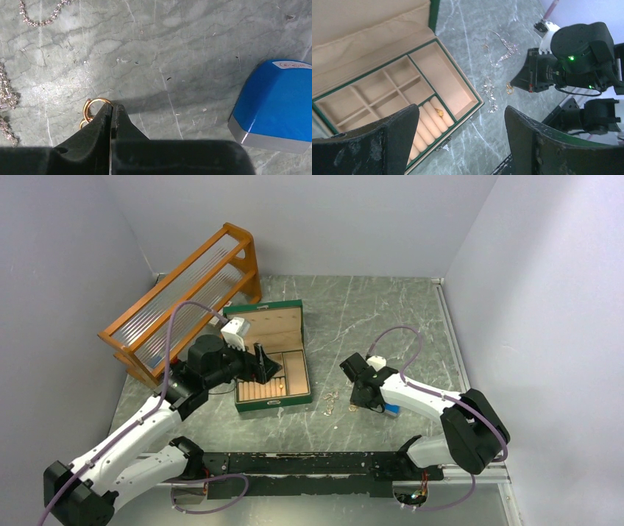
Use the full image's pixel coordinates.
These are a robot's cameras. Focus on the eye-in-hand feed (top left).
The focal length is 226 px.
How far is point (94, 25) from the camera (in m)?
0.128
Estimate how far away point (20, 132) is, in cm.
16.5
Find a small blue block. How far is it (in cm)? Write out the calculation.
Location: (285, 103)
Endpoints: (263, 149), (305, 62)
Apparent span = sqrt((305 - 263)^2 + (149 - 62)^2) = 97 px
Physical span: about 5.5 cm
Depth = focal length * physical span / apparent span = 226 * 5.5 / 97 = 12.8 cm
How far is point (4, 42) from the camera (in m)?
0.135
